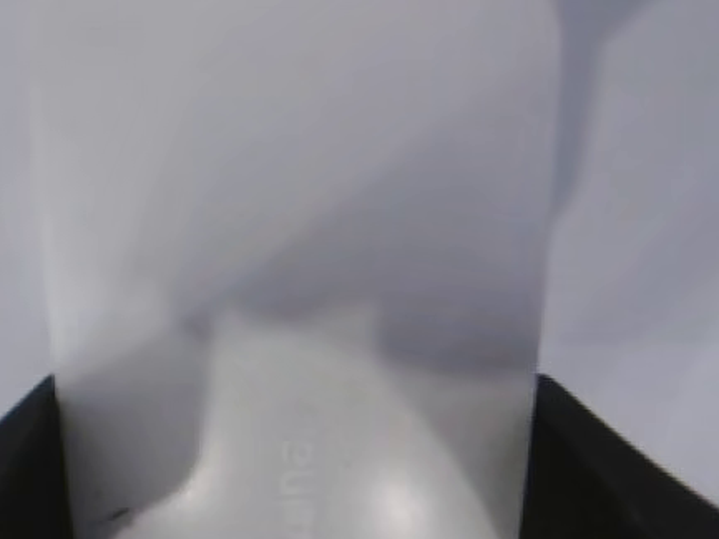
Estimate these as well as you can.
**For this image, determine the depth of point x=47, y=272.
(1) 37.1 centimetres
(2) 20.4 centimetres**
2

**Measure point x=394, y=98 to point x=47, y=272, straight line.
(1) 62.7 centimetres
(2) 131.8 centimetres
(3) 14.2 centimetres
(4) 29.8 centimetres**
3

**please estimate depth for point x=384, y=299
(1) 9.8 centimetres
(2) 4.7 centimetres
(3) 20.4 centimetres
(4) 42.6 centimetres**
1

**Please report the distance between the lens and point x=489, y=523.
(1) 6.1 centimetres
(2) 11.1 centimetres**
2

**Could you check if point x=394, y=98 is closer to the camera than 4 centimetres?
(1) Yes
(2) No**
2

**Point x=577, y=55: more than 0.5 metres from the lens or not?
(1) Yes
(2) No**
2

